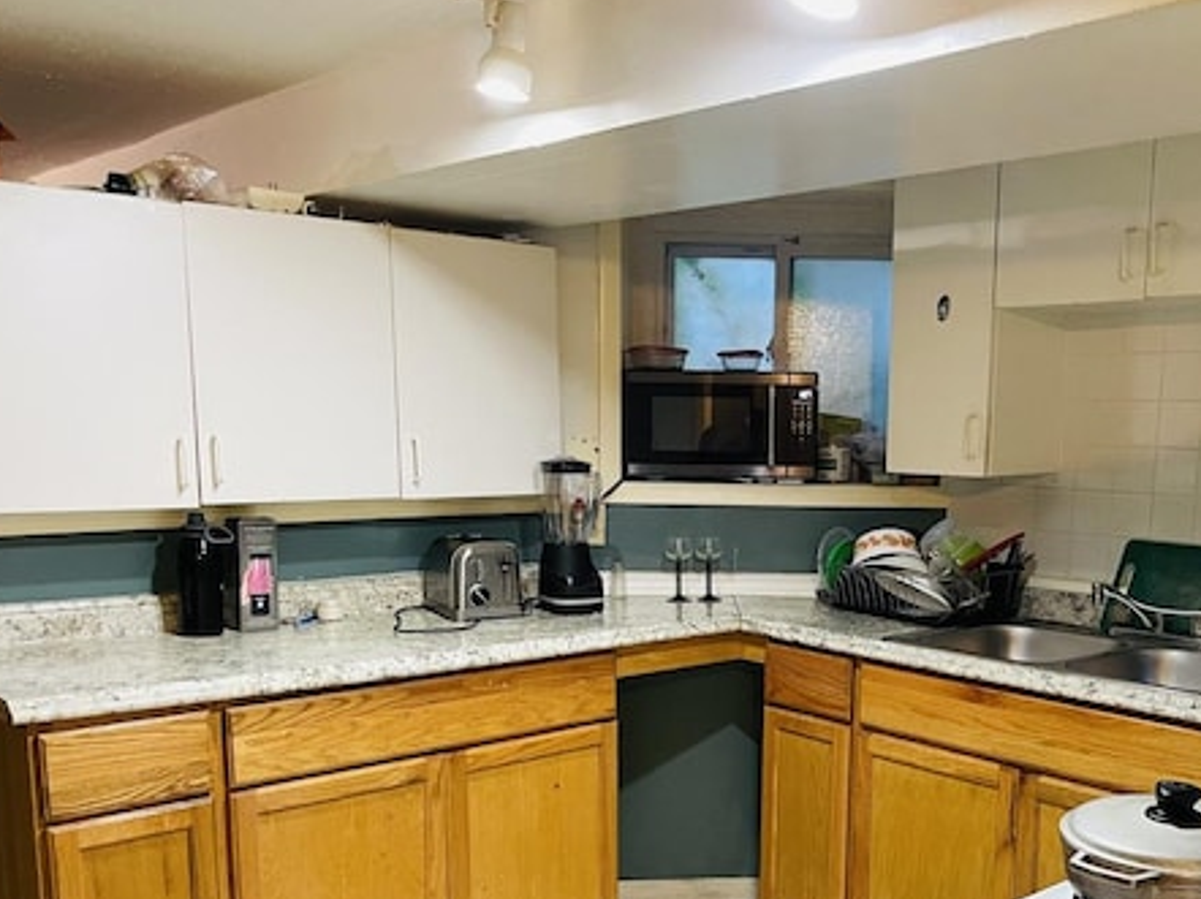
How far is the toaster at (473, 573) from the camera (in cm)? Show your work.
Endpoints: (421, 579), (523, 579)
Actual size: about 25.3 cm
Apparent size = 523 - 421 = 102 px
Focal length: about 1250 px
Distance from the camera = focal length * actual size / apparent size = 1250 * 25.3 / 102 = 310.0 cm
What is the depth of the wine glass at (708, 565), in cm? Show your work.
Endpoints: (708, 537), (706, 604)
Actual size: about 19.0 cm
Apparent size = sqrt((708 - 706)^2 + (604 - 537)^2) = 67 px
Distance from the camera = focal length * actual size / apparent size = 1250 * 19.0 / 67 = 354.5 cm
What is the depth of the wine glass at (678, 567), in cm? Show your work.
Endpoints: (678, 536), (678, 604)
Actual size: about 19.5 cm
Apparent size = 604 - 536 = 68 px
Distance from the camera = focal length * actual size / apparent size = 1250 * 19.5 / 68 = 358.5 cm
